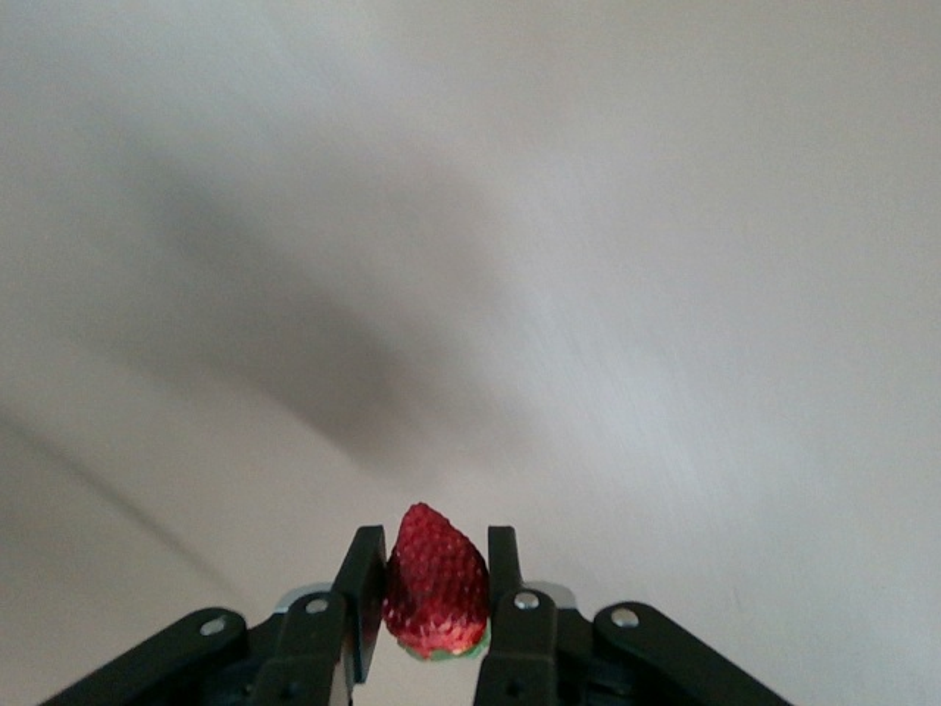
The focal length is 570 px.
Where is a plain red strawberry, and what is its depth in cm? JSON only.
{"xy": [435, 609], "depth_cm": 13.7}
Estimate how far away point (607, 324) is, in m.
0.239
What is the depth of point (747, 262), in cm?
23.5
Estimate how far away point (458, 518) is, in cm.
25.2
